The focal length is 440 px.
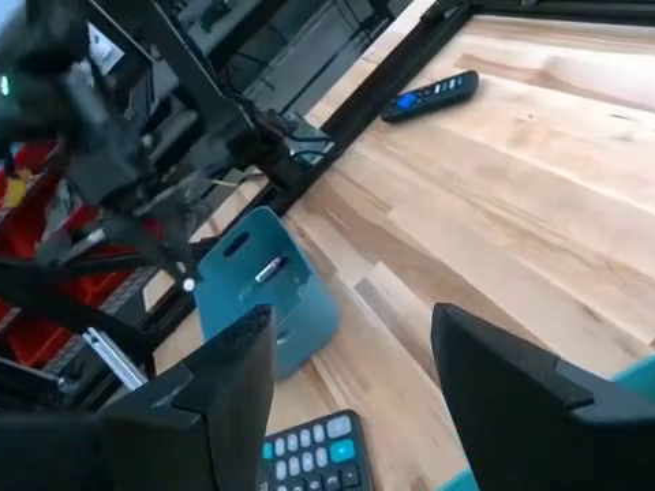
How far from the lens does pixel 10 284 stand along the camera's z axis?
1.843ft

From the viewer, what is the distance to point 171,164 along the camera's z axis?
43.14 inches

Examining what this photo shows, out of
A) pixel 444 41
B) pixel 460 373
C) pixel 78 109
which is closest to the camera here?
pixel 460 373

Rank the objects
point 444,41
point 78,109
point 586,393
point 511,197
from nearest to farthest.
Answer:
point 586,393 → point 78,109 → point 511,197 → point 444,41

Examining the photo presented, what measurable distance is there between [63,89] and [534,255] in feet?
1.393

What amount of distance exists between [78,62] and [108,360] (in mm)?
436

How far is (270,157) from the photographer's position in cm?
65.7

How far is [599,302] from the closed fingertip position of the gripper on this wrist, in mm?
316

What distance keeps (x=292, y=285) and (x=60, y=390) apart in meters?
2.668

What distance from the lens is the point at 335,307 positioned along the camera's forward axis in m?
0.511

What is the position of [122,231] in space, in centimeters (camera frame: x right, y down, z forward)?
(-17.4, -1.2, 37.1)

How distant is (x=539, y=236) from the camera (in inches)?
16.10

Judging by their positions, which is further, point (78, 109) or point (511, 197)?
point (511, 197)

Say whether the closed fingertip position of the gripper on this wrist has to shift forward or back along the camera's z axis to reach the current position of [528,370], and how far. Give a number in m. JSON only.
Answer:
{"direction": "back", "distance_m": 0.038}

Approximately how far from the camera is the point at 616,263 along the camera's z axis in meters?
0.356

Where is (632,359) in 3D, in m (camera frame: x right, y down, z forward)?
(0.215, 0.080, 0.315)

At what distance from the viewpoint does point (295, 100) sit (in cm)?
300.5

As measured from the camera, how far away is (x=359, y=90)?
72.5cm

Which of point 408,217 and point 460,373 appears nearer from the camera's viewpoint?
point 460,373

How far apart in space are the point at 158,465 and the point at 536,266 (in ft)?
1.329

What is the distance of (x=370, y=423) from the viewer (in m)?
0.410

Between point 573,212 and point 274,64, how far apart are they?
3.212 metres

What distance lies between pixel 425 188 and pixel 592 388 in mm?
482

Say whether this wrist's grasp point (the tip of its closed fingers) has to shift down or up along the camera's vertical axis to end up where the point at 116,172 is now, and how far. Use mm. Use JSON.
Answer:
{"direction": "up", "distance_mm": 78}

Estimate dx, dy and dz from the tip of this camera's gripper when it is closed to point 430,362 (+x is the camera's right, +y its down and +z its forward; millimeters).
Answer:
(86, 88, 298)

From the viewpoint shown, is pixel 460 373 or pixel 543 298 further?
pixel 543 298

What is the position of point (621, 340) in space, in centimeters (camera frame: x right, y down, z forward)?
(21.4, 6.9, 32.5)
